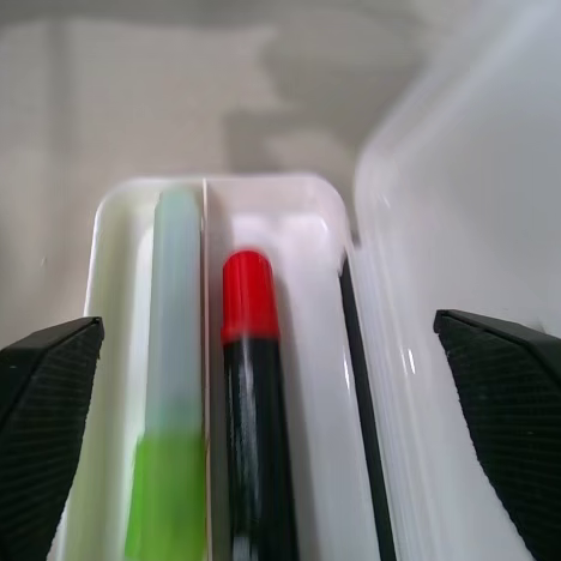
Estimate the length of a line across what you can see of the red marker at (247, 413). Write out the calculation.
Actual span ≈ 1.9 cm
Edges: (225, 415), (284, 412)
Span in the image = √((284 - 225)² + (415 - 412)²) = 59 px
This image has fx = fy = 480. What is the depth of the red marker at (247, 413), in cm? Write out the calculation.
Distance from the camera = focal length · actual span / span in the image = 480 · 1.9 / 59 = 15.5 cm
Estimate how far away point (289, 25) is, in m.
0.263
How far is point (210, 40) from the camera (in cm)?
25.9
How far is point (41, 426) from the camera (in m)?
0.073
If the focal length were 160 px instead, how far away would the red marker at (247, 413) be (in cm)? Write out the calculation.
Distance from the camera = focal length · actual span / span in the image = 160 · 1.9 / 59 = 5.2 cm
